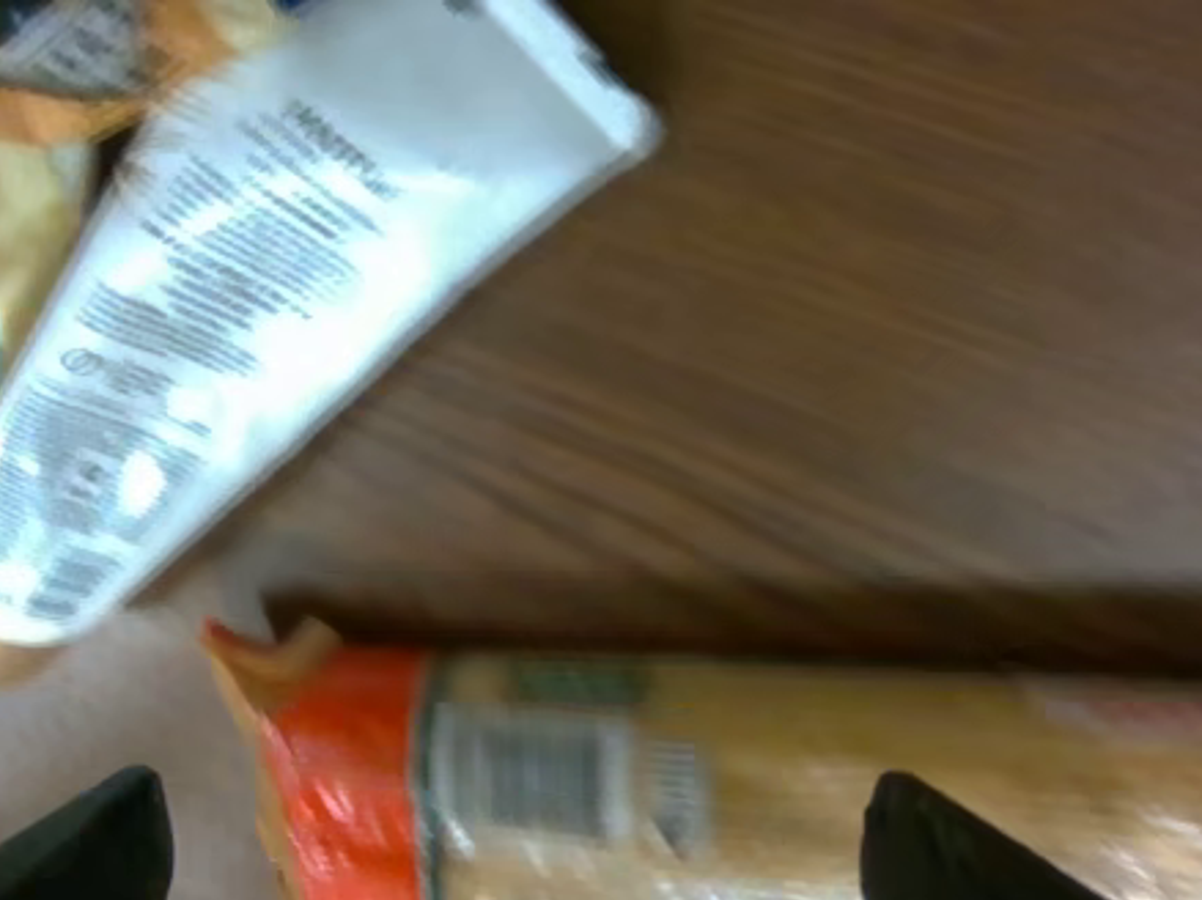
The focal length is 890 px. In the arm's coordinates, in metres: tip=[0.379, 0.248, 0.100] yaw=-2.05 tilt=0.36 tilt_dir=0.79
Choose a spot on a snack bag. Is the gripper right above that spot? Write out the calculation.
Snack bag: pixel (552, 819)
Spot straight below the gripper: (684, 507)
Error right in the image ~ -0.016 m
Error up in the image ~ -0.056 m
Image right, in the arm's axes = (cos(yaw), sin(yaw)) = (cos(-2.05), sin(-2.05)) = (-0.461, -0.887)
Image up, in the arm's axes = (-sin(yaw), cos(yaw)) = (0.887, -0.461)
Move = error right * image right + error up * image up = -0.016 * (-0.461, -0.887) + (-0.056) * (0.887, -0.461) = (-0.042, 0.040) m
Target = tip + move = (0.379, 0.248) + (-0.042, 0.040) = (0.337, 0.288) m
Length of the move = sqrt((-0.042)**2 + 0.040**2) = 0.058 m
Lined up (within 0.02 m)? 0.058 >= 0.02, so no
